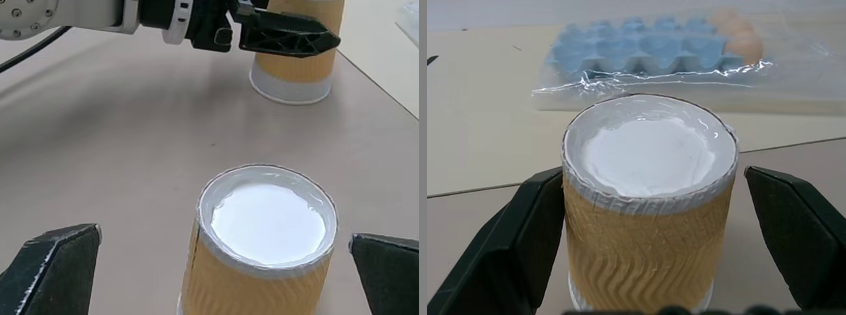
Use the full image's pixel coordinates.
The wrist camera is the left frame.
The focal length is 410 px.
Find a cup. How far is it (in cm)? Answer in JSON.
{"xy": [265, 271], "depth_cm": 14.9}
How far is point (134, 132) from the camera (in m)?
0.31
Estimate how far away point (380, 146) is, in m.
0.31
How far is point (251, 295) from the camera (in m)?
0.16
